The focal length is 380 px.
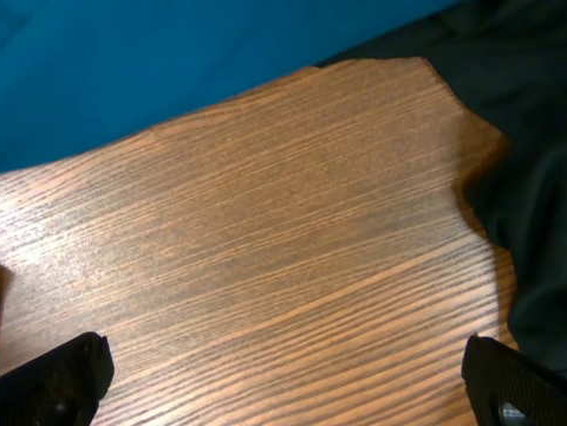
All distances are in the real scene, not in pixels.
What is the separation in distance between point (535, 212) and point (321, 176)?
116 millimetres

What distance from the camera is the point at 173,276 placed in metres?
0.232

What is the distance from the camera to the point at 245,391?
0.784 ft

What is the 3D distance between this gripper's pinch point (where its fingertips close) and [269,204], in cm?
13.8

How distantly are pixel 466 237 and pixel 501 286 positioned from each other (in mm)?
39

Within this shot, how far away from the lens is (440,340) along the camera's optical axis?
0.773 ft

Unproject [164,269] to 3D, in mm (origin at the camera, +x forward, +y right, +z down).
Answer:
(231, -71, 34)

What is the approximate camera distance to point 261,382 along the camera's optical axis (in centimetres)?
23.8

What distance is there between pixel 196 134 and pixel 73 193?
0.266ft

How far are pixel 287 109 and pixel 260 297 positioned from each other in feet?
0.370

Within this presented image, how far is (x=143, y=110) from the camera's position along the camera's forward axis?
0.725 ft

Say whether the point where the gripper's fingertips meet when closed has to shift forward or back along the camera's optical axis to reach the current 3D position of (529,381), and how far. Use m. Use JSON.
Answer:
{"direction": "back", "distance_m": 0.024}

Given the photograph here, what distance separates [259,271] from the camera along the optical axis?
0.759ft

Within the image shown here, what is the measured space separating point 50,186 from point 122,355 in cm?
11.1

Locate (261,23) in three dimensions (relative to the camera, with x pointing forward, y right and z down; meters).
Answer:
(0.216, -0.012, -0.107)

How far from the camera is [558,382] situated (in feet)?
0.219

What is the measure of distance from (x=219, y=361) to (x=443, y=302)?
0.143m

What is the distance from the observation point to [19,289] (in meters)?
0.233

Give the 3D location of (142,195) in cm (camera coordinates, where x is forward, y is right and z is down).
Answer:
(22.7, -8.3, -1.0)

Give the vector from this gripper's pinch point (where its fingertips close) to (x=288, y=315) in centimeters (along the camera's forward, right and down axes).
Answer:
(13.9, 0.3, 2.8)

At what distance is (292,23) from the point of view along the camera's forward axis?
216 mm

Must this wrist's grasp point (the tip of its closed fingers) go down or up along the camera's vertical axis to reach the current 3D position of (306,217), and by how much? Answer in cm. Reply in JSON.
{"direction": "up", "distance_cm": 3.2}
